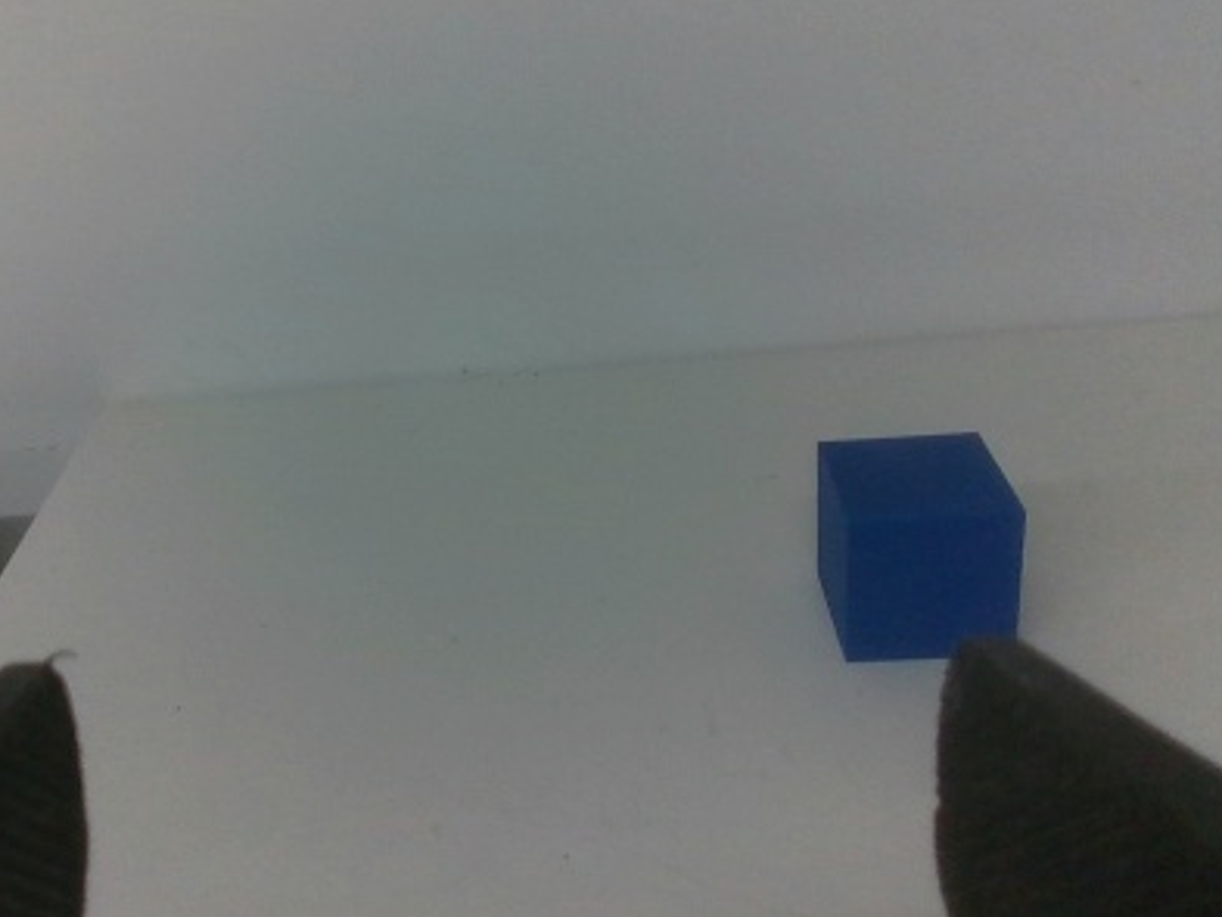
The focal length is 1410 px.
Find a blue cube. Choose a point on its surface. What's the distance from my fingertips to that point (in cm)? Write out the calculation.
Where the fingertips would meet: at (509, 759), depth ≈ 11.9 cm
Blue cube: at (915, 498), depth ≈ 40.4 cm
Forward = object depth − fingertip depth = 40.4 − 11.9 = 28.5 cm
Right of the fingertips ≈ 12.6 cm
Down from the fingertips ≈ -0.1 cm
Distance = √(forward² + right² + down²) = √(28.5² + 12.6² + (-0.1)²) = 31.2 cm
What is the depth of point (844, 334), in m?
0.63
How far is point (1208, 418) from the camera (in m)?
0.54
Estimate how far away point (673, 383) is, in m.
0.61
